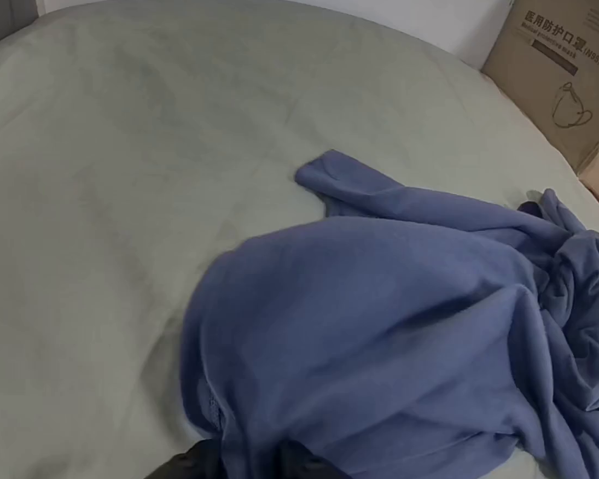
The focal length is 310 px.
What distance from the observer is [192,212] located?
0.539 ft

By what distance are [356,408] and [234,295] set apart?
6.2cm

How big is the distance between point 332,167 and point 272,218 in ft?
0.21

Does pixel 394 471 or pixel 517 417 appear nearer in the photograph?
pixel 394 471

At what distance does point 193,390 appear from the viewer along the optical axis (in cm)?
10.2

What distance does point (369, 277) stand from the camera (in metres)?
0.12

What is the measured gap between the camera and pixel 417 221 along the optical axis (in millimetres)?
185

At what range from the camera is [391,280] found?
0.412 feet

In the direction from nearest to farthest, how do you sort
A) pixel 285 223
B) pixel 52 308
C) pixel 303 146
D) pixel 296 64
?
1. pixel 52 308
2. pixel 285 223
3. pixel 303 146
4. pixel 296 64

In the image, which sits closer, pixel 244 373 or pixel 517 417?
pixel 244 373

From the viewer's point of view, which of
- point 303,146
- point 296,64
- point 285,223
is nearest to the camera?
point 285,223

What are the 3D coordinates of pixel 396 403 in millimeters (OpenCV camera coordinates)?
(40, 61, 105)

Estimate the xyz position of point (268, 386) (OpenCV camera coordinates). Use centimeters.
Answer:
(-1.0, 4.9, 9.5)

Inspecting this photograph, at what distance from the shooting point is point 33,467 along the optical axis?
6.6 cm

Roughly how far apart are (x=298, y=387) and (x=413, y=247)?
78 mm

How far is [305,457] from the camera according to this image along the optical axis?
0.08 metres

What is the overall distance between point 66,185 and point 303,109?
7.90 inches

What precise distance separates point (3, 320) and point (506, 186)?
435mm

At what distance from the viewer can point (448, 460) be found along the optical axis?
4.42 inches

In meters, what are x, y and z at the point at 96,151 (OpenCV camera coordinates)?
(-0.136, -0.069, 0.183)

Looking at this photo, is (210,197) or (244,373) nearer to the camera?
(244,373)

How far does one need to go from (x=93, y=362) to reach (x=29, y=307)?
0.156 ft

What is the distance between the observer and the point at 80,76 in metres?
0.26
